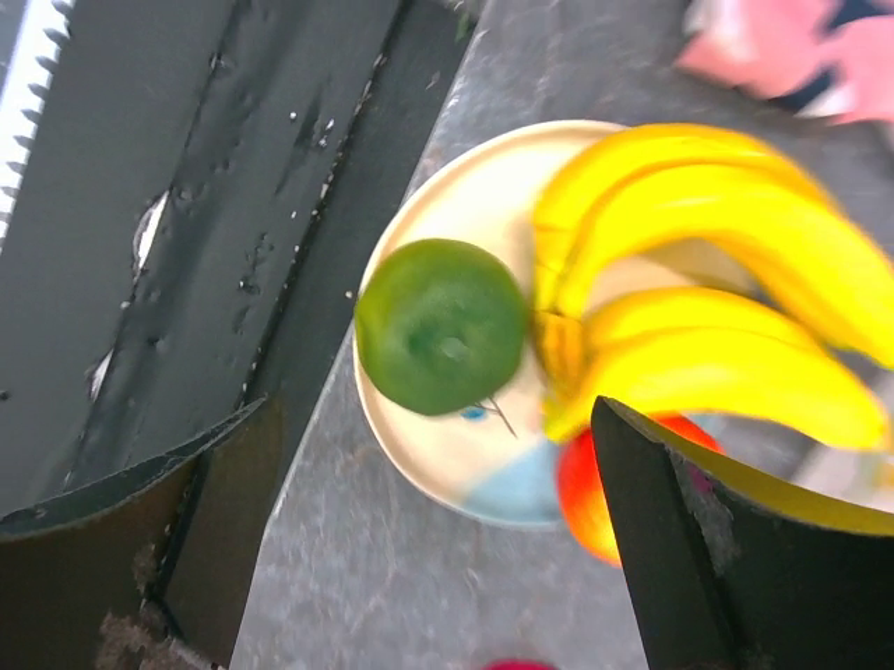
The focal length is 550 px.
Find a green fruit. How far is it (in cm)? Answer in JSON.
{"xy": [442, 325], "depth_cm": 20.8}
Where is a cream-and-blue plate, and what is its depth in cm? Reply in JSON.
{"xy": [461, 468], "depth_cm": 28.7}
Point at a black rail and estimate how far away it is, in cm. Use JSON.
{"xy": [210, 210], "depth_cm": 23.9}
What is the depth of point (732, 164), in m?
0.20
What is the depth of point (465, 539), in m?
0.31
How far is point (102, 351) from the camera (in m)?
0.24
